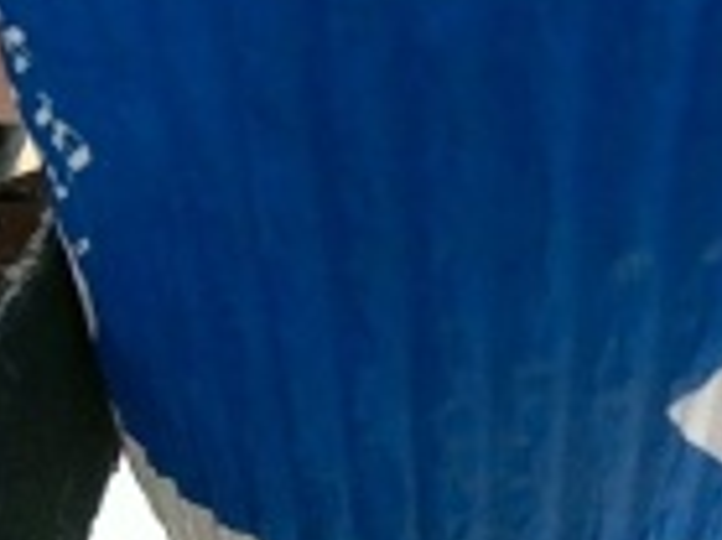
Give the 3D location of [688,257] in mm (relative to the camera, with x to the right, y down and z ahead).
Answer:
(18, -1, 62)

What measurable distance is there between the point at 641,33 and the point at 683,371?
0.076 ft

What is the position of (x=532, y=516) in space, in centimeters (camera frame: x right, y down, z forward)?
(1.1, 1.6, 7.4)

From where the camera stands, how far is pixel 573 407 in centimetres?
6.8

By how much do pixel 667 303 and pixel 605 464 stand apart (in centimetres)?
1.3

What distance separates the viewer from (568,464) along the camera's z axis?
0.234 ft

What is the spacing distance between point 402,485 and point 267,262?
1.8 cm

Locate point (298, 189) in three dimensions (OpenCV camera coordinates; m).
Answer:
(-0.003, -0.004, 0.062)

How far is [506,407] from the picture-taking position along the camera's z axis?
0.225ft

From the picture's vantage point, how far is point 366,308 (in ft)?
0.215

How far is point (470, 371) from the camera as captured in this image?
67mm

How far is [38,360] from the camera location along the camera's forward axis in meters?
0.085

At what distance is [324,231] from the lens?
0.206 feet

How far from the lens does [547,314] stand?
6.4 cm

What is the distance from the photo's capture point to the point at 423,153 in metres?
0.058
